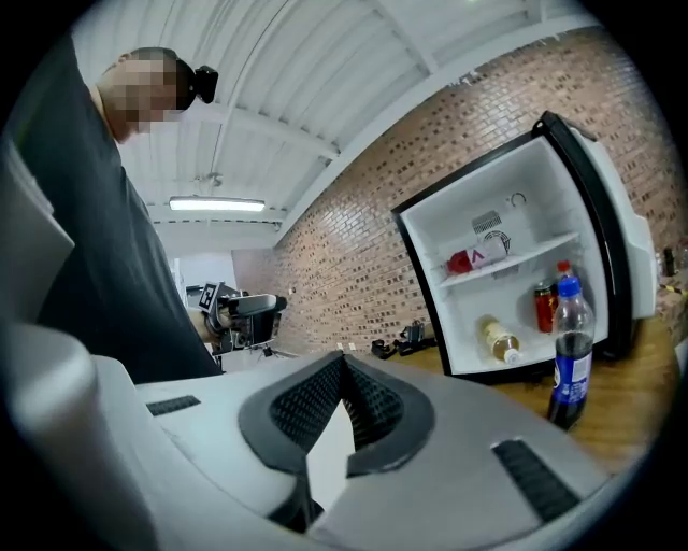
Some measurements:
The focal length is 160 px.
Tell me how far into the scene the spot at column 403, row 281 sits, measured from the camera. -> 1.50 meters
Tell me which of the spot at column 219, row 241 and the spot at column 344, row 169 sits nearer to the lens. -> The spot at column 344, row 169
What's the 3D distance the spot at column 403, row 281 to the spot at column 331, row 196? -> 1.44 meters
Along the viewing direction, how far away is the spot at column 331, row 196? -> 2.05 meters
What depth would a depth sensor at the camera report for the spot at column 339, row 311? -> 2.20 meters
